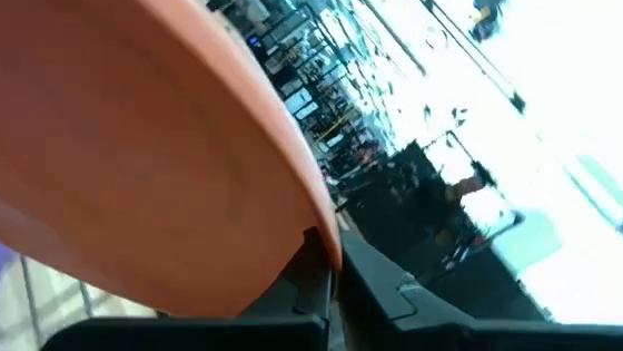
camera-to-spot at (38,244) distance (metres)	0.16
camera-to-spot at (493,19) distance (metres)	3.47
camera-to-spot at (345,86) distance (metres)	4.21
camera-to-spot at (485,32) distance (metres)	3.53
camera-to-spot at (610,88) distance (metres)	2.86
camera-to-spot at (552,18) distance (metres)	3.12
